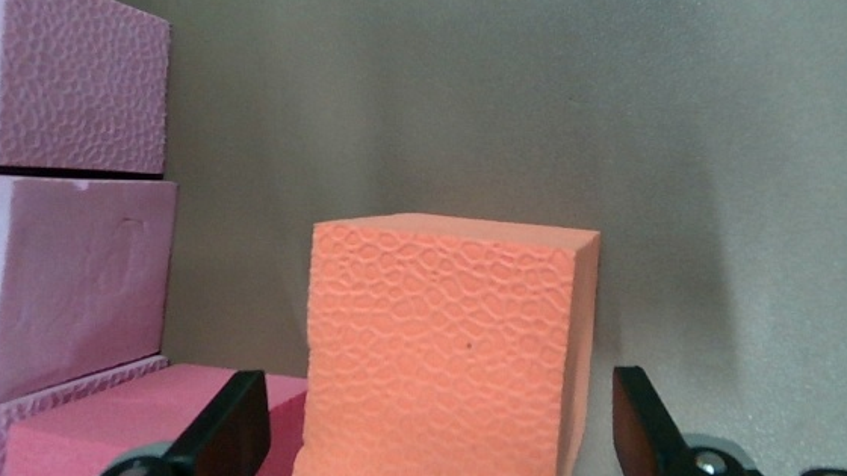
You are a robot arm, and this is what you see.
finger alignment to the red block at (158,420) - left: 3.1 inches, down: 0.4 inches
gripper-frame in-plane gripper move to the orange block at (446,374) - right: 0.1 inches, up: 0.9 inches
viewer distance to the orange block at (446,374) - 4.7 inches
